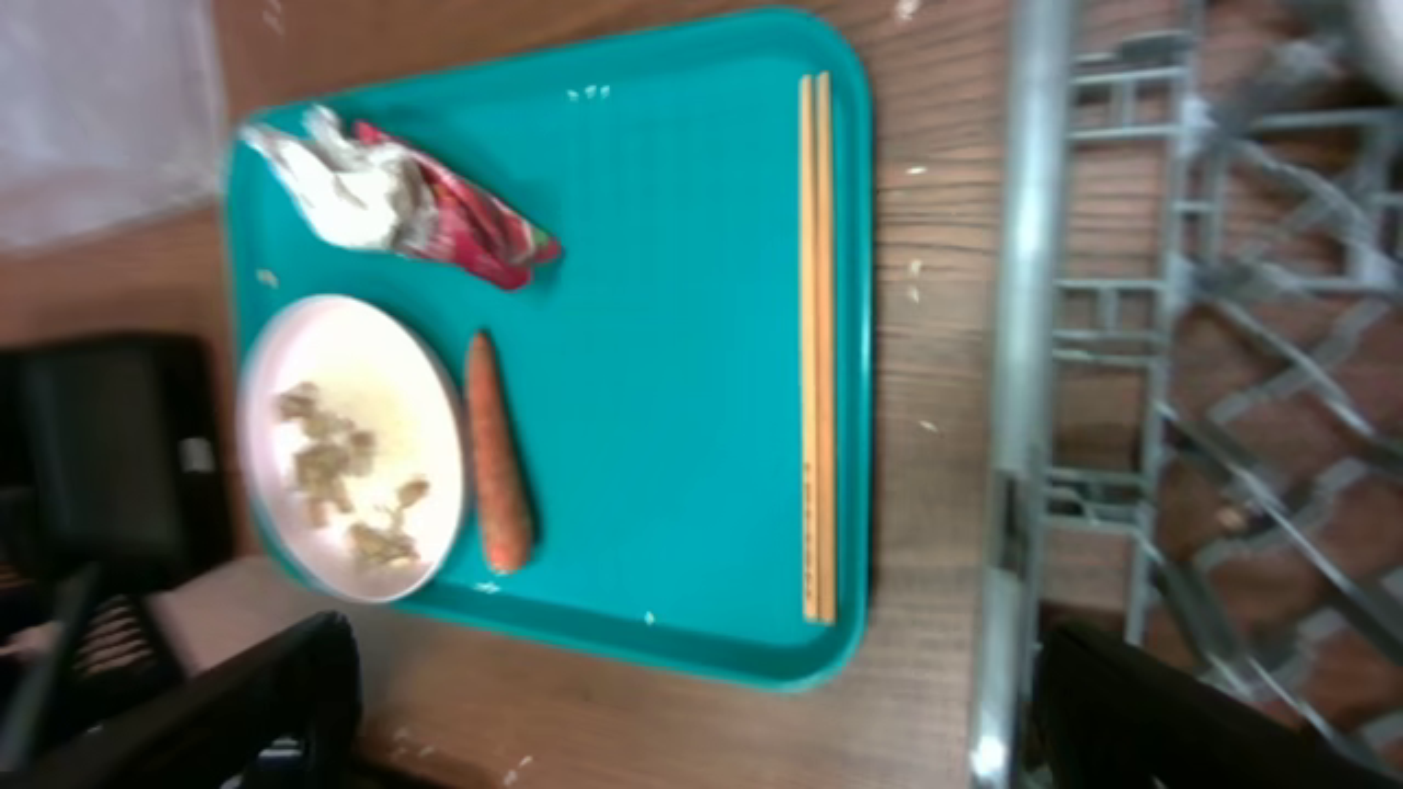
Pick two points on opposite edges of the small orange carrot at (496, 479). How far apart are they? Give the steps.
Real size ≈ 12.2 cm
Edges: (470, 347), (515, 570)
Apparent size = sqrt((515 - 470)^2 + (570 - 347)^2) = 227 px
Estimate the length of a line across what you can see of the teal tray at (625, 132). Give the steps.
Real size ≈ 30.3 cm
Edges: (549, 51), (549, 641)
Apparent size = 641 - 51 = 590 px
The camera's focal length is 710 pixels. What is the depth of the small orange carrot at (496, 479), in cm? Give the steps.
Depth = focal length * real size / apparent size = 710 * 12.2 / 227 = 38.2 cm
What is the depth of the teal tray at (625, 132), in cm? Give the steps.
Depth = focal length * real size / apparent size = 710 * 30.3 / 590 = 36.5 cm
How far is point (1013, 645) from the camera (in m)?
0.20
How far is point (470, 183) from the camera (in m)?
0.39
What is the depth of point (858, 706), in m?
0.33
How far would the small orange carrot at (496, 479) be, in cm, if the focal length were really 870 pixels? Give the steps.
Depth = focal length * real size / apparent size = 870 * 12.2 / 227 = 46.8 cm
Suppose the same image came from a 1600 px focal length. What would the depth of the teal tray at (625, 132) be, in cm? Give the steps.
Depth = focal length * real size / apparent size = 1600 * 30.3 / 590 = 82.2 cm
